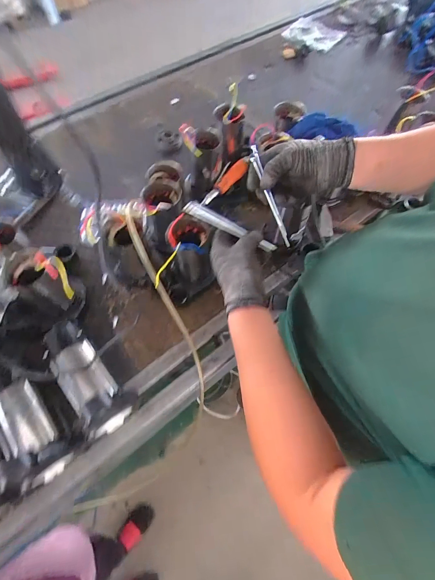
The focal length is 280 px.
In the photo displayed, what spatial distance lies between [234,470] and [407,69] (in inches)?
72.73

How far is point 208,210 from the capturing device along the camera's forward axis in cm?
46.0

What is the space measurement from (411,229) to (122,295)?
2.075 feet

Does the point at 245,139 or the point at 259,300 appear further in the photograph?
the point at 245,139

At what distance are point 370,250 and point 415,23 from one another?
1534 millimetres

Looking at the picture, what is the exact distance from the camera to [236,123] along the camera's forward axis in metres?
0.79

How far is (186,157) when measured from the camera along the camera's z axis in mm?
983

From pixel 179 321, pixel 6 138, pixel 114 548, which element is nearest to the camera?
pixel 6 138

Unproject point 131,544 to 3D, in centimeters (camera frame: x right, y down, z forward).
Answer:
(-31.9, 94.7, 105.7)

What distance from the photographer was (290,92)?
3.680ft

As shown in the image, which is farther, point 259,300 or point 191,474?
point 191,474

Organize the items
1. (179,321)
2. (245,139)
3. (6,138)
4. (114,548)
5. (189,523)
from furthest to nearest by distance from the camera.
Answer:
(189,523)
(114,548)
(245,139)
(179,321)
(6,138)

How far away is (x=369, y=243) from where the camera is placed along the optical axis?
35.3 cm

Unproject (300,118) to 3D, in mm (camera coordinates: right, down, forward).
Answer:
(228, -472, 782)

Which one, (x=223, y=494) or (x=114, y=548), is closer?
(x=114, y=548)

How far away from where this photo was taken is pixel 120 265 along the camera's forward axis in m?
0.69

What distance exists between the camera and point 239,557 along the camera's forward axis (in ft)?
3.70

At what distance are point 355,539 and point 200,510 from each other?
3.922 feet

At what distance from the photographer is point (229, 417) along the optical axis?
1.30 metres

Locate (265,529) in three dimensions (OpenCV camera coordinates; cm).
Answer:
(20.1, 99.0, 117.8)

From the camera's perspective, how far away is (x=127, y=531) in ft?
3.50

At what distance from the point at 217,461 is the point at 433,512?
3.862 ft

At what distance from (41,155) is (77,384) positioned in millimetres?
405
